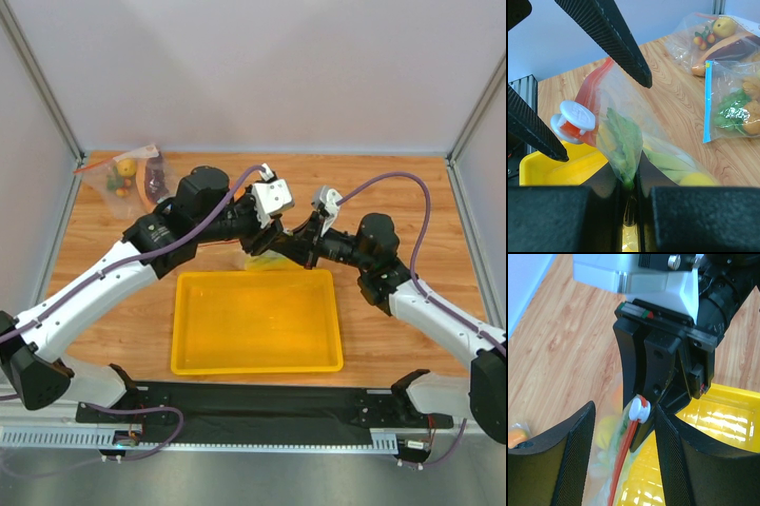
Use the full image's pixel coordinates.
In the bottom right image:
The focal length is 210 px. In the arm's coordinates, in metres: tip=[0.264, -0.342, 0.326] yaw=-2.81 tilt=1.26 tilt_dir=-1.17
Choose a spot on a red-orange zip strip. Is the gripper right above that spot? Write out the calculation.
Red-orange zip strip: at (621, 461)
Spot straight below the gripper: (629, 415)
Error right in the image ≈ -0.004 m
Error up in the image ≈ -0.035 m
Image right, in the arm's axes = (cos(yaw), sin(yaw)) = (cos(-2.81), sin(-2.81)) = (-0.946, -0.326)
Image up, in the arm's axes = (-sin(yaw), cos(yaw)) = (0.326, -0.946)
Move = error right × image right + error up × image up = -0.004 × (-0.946, -0.326) + (-0.035) × (0.326, -0.946) = (-0.008, 0.034) m
New position = tip + move = (0.264, -0.342) + (-0.008, 0.034) = (0.256, -0.308) m
Length of the move = √((-0.008)² + 0.034²) = 0.035 m
Lined up (within 0.02 m)? 0.035 ≥ 0.02, so no
